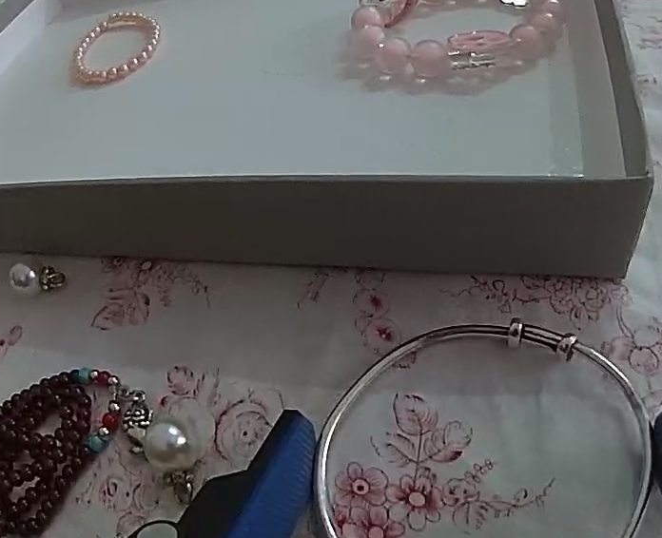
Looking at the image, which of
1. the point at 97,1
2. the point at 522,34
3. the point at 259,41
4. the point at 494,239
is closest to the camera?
the point at 494,239

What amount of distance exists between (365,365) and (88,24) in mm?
281

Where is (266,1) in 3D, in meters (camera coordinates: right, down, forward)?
(-0.037, -0.127, 0.263)

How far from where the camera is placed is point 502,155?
0.167 metres

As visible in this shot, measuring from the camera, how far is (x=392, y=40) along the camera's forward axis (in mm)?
200

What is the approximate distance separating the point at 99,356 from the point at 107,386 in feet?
0.039

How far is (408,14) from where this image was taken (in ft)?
0.739

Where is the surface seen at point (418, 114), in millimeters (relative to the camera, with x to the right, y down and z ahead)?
(27, -51, 187)

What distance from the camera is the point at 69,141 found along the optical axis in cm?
22.6

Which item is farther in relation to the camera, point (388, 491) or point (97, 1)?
point (97, 1)

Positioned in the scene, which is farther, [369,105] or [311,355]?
[369,105]

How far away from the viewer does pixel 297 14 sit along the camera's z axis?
24.9 centimetres

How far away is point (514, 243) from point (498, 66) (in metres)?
0.097

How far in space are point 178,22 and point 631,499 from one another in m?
0.278

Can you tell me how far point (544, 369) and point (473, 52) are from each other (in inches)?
4.77

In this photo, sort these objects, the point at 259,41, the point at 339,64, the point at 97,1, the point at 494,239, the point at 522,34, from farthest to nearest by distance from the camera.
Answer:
the point at 97,1
the point at 259,41
the point at 339,64
the point at 522,34
the point at 494,239

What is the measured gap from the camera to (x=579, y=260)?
5.05 inches

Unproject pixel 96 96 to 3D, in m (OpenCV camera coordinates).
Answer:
(-0.110, -0.075, 0.244)

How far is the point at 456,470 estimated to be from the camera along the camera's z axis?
11.5 cm

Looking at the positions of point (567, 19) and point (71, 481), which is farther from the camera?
point (567, 19)

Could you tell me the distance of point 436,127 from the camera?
0.595 ft

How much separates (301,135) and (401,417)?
105 mm

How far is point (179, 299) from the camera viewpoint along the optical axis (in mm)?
160
